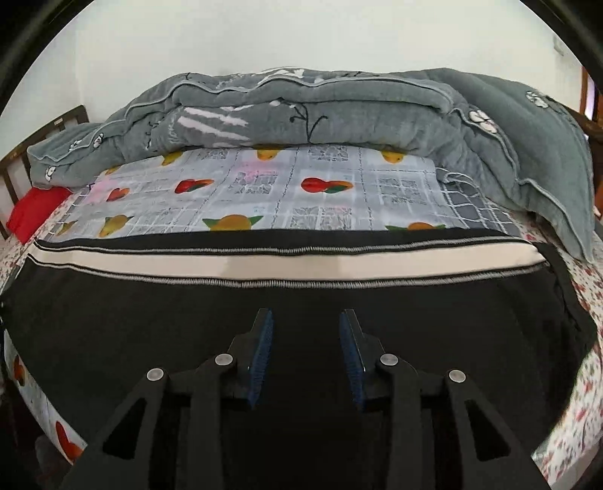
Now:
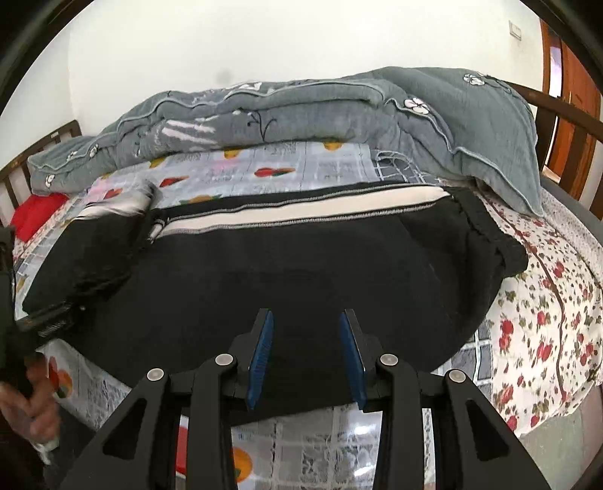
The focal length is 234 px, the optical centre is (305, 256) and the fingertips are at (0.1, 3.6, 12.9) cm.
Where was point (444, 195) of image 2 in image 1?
[539, 259]
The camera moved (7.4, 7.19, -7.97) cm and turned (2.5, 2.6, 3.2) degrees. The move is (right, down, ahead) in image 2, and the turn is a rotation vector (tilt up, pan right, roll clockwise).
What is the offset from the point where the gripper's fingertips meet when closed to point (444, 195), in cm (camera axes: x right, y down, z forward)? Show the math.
Same point in image 1: (539, 259)
Lens distortion: too large to triangulate
Estimated depth ≈ 24.5 cm
Right of the camera ≈ 17.1 cm
Down from the camera ≈ -7.6 cm
Offset = (right, down, depth) - fingertips = (17.1, -7.6, 24.5) - (0.1, 3.6, 12.9) = (17.0, -11.2, 11.6) cm
Is that point where the fingertips would close? no
